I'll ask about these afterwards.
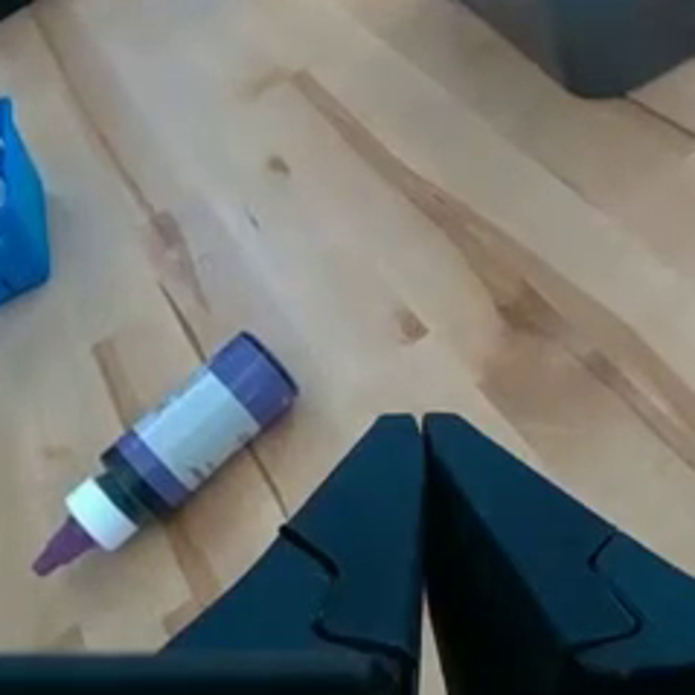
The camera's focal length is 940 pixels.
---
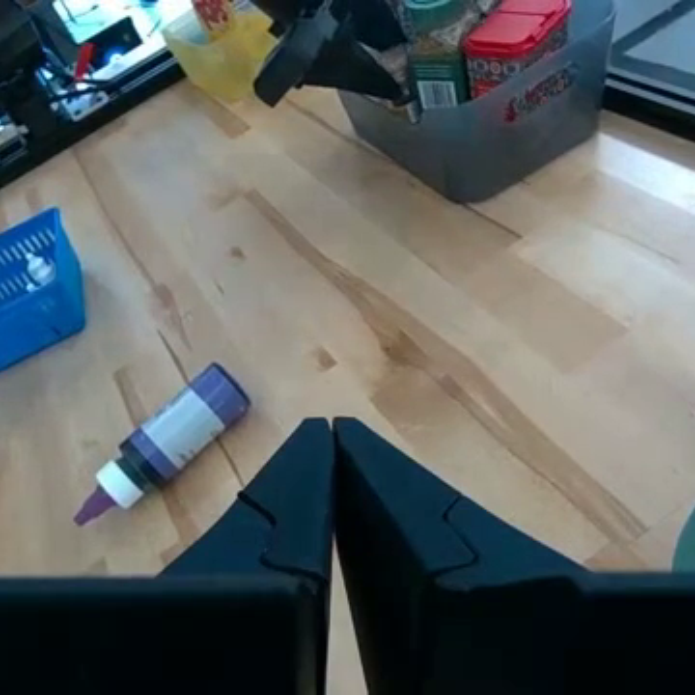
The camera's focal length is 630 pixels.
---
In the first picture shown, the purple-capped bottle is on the left.
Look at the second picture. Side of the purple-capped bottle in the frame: left.
